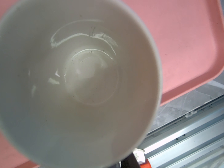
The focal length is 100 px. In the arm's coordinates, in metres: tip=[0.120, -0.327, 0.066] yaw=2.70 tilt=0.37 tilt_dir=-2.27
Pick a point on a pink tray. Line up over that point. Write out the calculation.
Pink tray: at (189, 35)
Spot straight below the gripper: (105, 118)
Error right in the image: about 0.114 m
Error up in the image: about 0.109 m
Image right, in the arm's axes = (cos(yaw), sin(yaw)) = (cos(2.70), sin(2.70)) = (-0.904, 0.427)
Image up, in the arm's axes = (-sin(yaw), cos(yaw)) = (-0.427, -0.904)
Move = error right * image right + error up * image up = 0.114 * (-0.904, 0.427) + 0.109 * (-0.427, -0.904) = (-0.150, -0.050) m
Target = tip + move = (0.120, -0.327) + (-0.150, -0.050) = (-0.030, -0.377) m
Distance to move = sqrt((-0.150)^2 + (-0.050)^2) = 0.158 m
Lined up already (within 0.02 m)? 0.158 >= 0.02, so no
